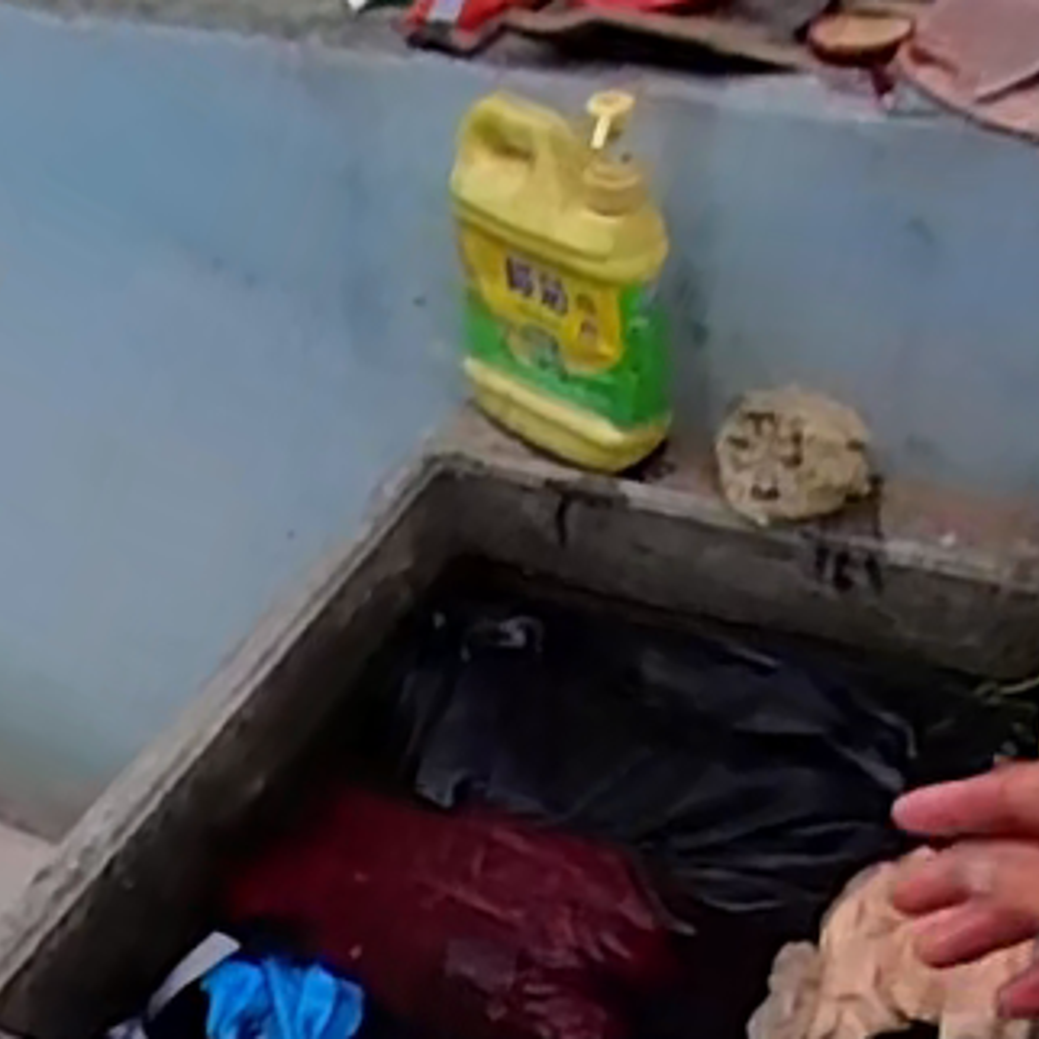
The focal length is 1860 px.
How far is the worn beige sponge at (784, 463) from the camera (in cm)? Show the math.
Edges: (714, 456), (871, 456)
True size ≈ 9.8 cm
Size in the image = 871 − 714 = 157 px
Distance = focal length × true size ÷ size in the image = 1860 × 9.8 ÷ 157 = 116.1 cm
